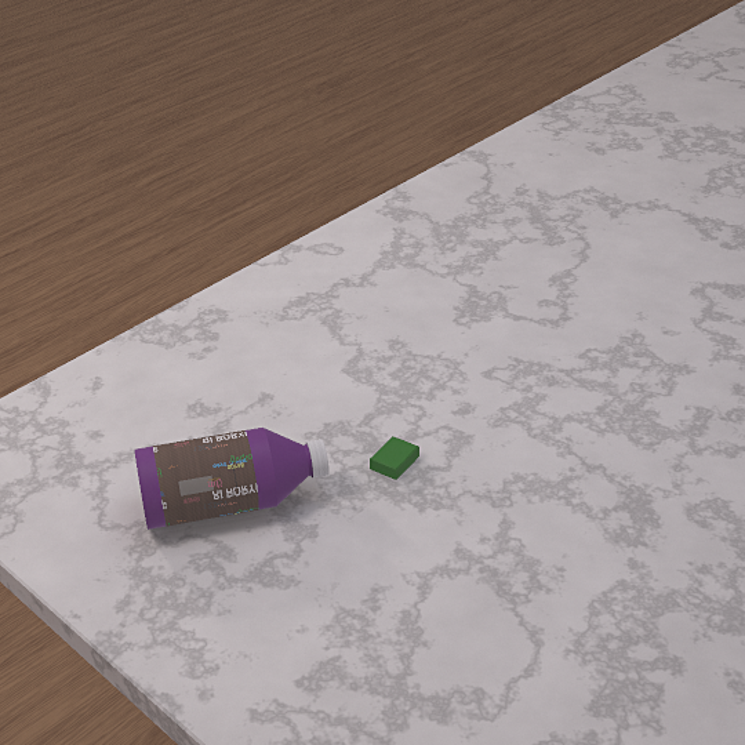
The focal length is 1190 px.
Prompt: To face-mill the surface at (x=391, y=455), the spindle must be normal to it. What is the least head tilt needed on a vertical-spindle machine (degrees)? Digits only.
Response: 0

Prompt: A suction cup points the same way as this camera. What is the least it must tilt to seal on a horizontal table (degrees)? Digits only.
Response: 54

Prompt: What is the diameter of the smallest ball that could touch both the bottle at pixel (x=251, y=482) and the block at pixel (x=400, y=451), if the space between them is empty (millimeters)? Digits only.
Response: 41

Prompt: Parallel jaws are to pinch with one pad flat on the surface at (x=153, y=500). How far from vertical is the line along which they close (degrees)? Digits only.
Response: 68

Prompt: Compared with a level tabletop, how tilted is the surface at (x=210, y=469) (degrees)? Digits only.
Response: 39

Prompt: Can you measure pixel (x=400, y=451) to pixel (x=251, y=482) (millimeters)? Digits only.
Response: 144

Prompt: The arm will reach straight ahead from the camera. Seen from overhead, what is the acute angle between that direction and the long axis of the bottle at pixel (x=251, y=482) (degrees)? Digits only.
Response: 76

